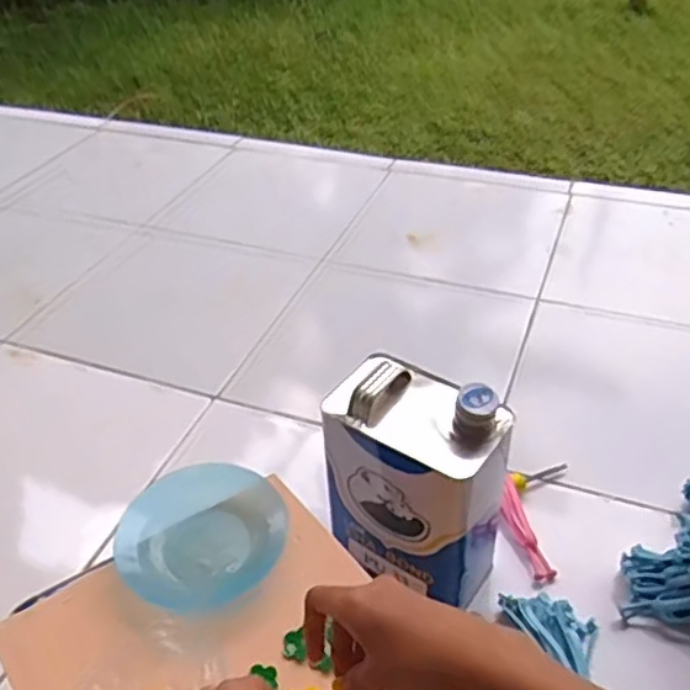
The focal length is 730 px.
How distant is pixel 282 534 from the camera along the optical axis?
56.2 cm

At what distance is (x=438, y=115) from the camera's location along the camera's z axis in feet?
7.54

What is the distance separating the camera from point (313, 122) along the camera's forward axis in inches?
90.02

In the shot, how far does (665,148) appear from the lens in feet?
6.93

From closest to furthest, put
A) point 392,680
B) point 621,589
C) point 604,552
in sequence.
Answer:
point 392,680
point 621,589
point 604,552

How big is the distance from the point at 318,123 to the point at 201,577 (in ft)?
6.34

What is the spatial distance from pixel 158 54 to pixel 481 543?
7.934ft

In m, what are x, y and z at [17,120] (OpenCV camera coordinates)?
(-0.863, -0.593, 1.915)

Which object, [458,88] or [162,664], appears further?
[458,88]

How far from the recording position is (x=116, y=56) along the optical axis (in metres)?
2.65

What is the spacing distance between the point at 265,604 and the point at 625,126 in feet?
7.00

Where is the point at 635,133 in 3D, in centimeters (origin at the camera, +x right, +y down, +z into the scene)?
(88.2, -64.2, 220.5)

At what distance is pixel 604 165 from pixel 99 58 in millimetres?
1821

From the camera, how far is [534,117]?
222.4 centimetres

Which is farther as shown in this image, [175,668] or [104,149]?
[104,149]

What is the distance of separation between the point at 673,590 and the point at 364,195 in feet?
3.57

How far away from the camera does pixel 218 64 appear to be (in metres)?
2.56

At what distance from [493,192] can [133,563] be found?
4.002 ft

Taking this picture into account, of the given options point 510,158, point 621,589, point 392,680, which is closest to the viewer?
point 392,680

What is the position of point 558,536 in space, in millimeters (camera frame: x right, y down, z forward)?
(300, 269, 1020)

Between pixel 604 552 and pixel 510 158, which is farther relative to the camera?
pixel 510 158

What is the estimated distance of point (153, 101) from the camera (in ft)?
7.85

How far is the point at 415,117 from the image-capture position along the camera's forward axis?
2.30m
